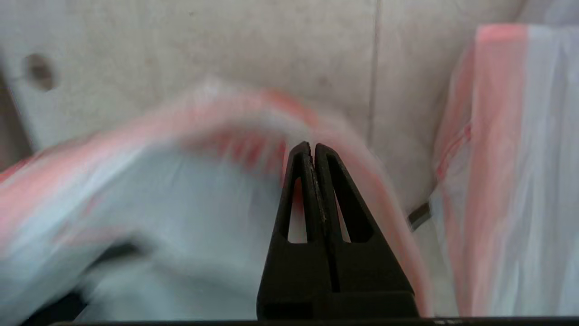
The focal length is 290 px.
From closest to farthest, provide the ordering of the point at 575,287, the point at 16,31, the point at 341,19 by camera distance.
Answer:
the point at 575,287
the point at 341,19
the point at 16,31

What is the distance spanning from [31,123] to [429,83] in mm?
666

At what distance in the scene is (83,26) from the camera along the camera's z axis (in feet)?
1.35

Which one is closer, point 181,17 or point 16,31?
point 181,17

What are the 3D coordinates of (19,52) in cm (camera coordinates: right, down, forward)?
(-44.4, -18.2, 47.4)

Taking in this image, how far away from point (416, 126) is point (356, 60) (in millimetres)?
108

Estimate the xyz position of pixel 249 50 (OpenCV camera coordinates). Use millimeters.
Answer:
(-48, -135, 347)

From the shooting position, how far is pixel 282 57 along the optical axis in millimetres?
348

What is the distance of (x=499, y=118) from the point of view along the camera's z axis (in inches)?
7.40

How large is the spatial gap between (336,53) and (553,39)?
205 millimetres

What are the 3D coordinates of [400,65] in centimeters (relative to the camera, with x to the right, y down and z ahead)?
(12.7, -11.2, 33.2)

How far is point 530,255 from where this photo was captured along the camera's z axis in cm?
18.7

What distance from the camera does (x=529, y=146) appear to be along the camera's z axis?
18.3cm

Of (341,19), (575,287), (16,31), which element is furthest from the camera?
(16,31)

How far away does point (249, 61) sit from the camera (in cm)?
35.3

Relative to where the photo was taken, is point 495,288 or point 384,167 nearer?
point 495,288

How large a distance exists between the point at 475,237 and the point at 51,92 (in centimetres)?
62.4

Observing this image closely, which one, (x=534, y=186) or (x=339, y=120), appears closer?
(x=534, y=186)

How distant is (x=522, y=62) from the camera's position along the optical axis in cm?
18.2

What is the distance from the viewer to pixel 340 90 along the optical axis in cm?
35.9

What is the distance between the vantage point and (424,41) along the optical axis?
1.038ft

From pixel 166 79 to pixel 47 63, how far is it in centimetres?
23.3

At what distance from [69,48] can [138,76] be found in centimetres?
12.9
